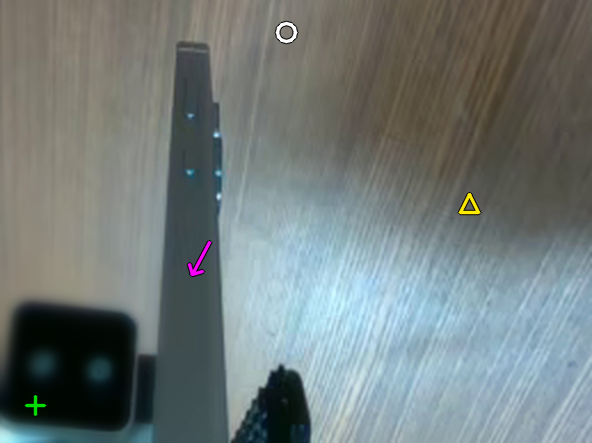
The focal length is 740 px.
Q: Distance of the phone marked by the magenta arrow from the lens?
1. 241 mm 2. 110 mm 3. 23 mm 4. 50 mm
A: 2
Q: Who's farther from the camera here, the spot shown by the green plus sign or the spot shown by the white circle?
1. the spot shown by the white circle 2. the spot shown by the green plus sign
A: 1
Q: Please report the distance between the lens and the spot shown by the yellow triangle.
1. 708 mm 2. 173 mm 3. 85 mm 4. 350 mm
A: 4
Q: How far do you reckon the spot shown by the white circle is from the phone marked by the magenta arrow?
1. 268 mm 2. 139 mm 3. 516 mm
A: 1
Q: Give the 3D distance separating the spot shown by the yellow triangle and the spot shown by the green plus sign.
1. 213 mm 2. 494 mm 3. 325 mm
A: 1
